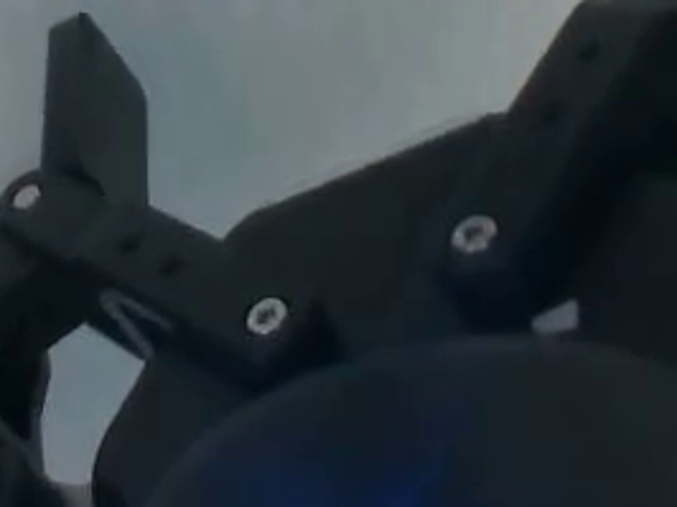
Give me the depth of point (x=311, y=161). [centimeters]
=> 40.5 centimeters.
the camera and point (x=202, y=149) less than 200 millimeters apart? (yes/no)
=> No.
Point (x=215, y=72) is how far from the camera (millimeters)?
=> 382 millimeters.
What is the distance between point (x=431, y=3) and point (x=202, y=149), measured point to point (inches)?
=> 2.9 inches.
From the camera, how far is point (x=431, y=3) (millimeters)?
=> 369 millimeters.
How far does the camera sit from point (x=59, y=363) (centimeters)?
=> 46.4 centimeters.
